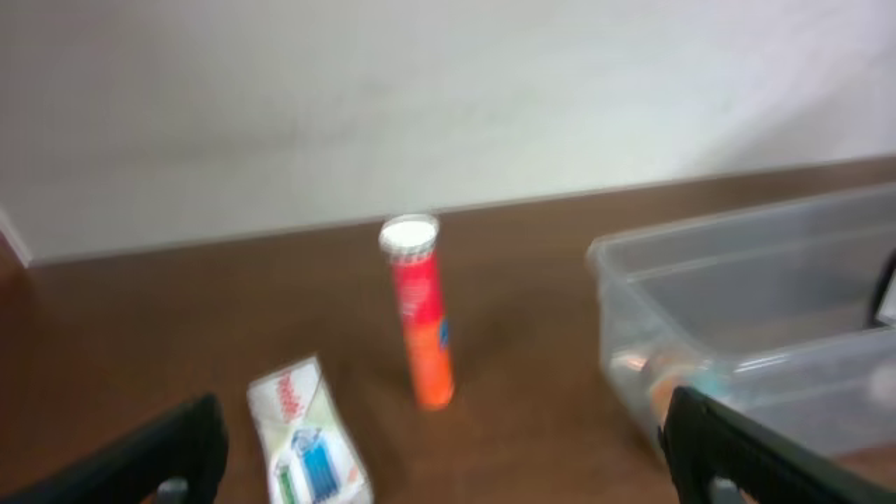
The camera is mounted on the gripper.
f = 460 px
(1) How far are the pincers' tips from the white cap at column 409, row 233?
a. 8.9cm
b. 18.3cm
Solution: b
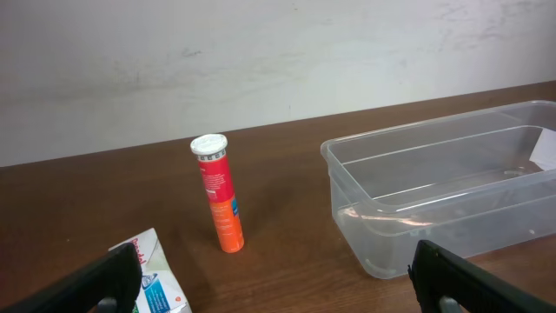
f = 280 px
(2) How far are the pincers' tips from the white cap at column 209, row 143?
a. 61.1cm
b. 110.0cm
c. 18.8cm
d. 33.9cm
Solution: c
